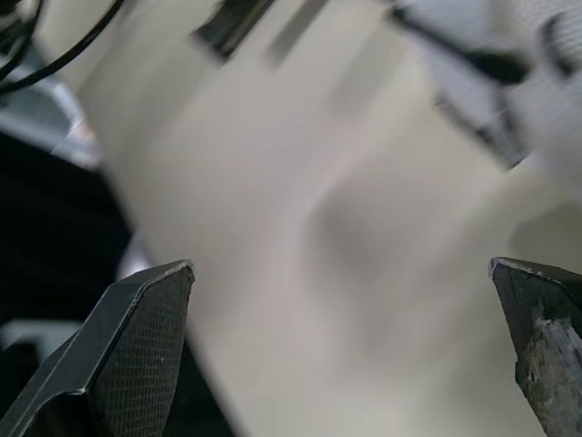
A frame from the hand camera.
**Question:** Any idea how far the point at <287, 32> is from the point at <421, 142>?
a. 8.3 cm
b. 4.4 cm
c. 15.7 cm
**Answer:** a

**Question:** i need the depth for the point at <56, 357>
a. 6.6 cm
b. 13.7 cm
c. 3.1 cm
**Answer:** a

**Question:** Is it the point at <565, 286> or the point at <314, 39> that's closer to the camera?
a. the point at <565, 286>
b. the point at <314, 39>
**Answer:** a

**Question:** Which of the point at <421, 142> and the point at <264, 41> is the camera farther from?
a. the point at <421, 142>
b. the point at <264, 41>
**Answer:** b

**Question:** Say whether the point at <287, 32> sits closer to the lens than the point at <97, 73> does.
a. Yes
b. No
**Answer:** a

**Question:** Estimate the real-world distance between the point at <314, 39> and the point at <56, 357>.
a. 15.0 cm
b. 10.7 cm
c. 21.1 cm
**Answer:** a

